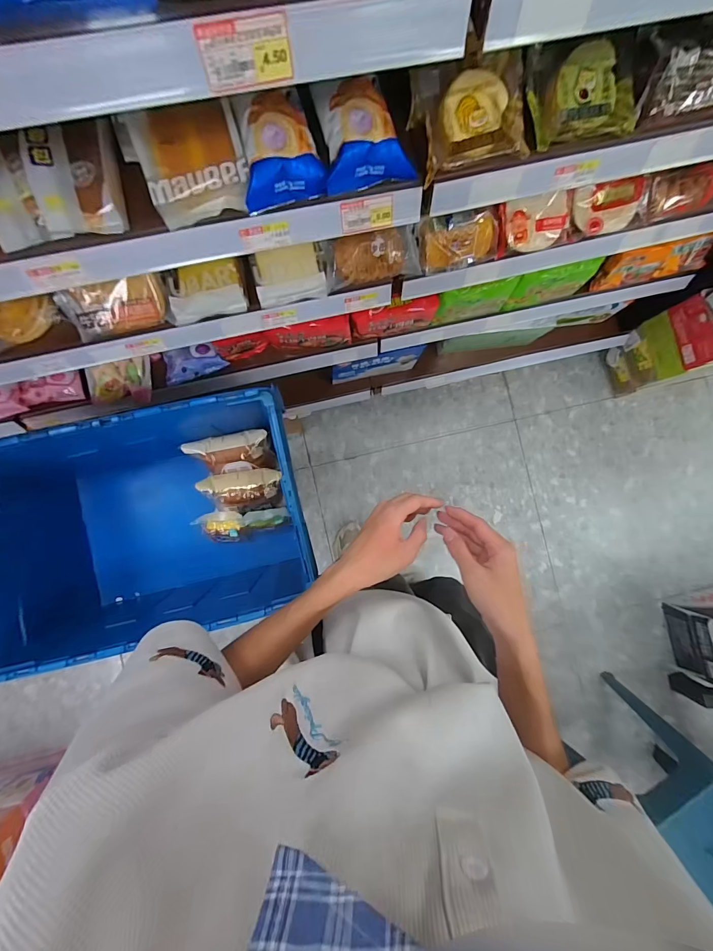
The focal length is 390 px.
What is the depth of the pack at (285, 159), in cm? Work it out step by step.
Edge pixels: (262, 91), (288, 206)
Physical span ≈ 13.5 cm
Apparent span = sqrt((288 - 262)^2 + (206 - 91)^2) = 118 px
Depth = focal length * physical span / apparent span = 390 * 13.5 / 118 = 44.6 cm
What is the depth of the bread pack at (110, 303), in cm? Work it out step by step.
Edge pixels: (62, 313), (165, 293)
Physical span ≈ 17.0 cm
Apparent span = sqrt((165 - 62)^2 + (313 - 293)^2) = 105 px
Depth = focal length * physical span / apparent span = 390 * 17.0 / 105 = 63.1 cm
